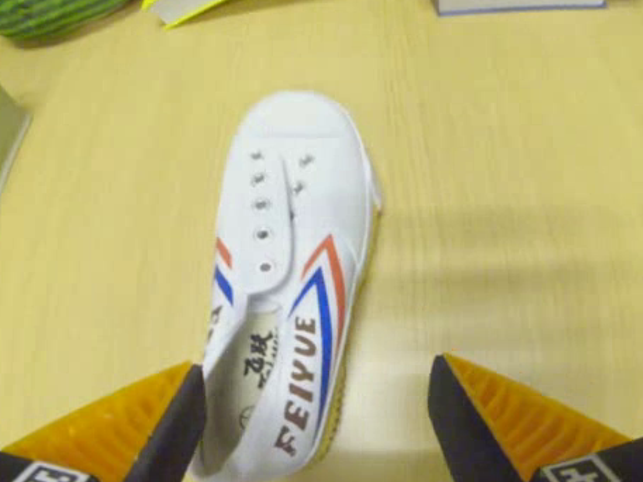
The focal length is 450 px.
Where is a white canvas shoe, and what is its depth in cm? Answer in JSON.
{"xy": [297, 190], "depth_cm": 22.1}
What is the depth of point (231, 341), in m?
0.181
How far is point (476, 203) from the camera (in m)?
0.244
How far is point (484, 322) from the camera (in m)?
0.203
